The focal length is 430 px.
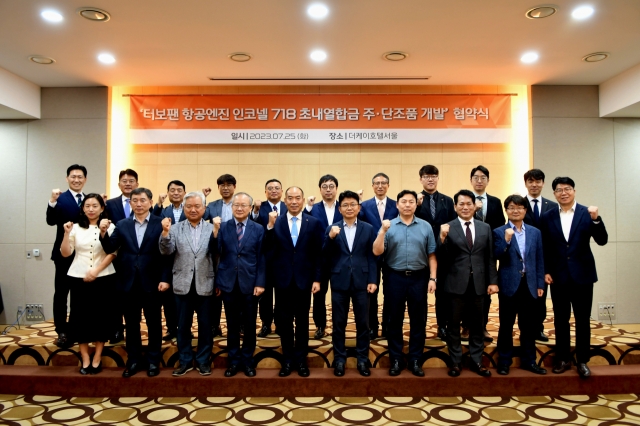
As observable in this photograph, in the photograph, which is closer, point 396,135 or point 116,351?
point 116,351

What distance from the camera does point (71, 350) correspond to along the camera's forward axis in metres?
3.94

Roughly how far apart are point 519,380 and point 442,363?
63cm

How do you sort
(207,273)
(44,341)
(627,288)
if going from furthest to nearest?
1. (627,288)
2. (44,341)
3. (207,273)

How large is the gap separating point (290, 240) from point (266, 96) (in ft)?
11.0

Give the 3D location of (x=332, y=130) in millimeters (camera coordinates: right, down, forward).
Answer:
(184, -1212, 6262)

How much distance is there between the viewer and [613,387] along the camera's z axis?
3.66m

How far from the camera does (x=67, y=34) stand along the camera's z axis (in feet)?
14.8

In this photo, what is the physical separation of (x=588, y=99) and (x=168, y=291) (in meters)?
6.16

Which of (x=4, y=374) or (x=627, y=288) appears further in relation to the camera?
(x=627, y=288)

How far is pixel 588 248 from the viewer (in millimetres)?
3562

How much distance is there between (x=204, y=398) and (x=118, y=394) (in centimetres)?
73

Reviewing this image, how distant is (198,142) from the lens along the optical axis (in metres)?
6.26

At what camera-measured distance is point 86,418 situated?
320 cm

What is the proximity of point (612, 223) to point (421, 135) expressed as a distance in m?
2.99

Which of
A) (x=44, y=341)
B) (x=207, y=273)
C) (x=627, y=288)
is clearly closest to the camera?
(x=207, y=273)

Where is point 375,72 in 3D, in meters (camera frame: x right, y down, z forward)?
(0.74, -1.88, 5.70)

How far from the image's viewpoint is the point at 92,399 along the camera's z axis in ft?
11.6

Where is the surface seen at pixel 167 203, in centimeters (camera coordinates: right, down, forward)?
(-233, -15, 651)

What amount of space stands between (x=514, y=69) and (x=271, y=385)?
16.0 ft

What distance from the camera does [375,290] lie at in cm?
366

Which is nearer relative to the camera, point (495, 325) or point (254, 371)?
point (254, 371)

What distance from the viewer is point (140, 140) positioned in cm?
623
